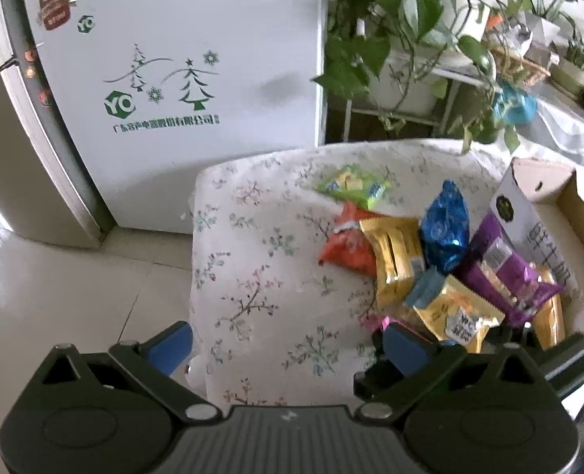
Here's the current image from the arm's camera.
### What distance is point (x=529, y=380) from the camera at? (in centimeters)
5.9

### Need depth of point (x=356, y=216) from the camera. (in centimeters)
30.8

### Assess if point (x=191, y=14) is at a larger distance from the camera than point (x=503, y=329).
yes

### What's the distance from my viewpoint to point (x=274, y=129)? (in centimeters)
44.1

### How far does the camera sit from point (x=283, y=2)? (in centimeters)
28.4

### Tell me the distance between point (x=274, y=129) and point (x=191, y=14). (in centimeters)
22.4

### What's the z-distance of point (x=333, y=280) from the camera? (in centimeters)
29.6

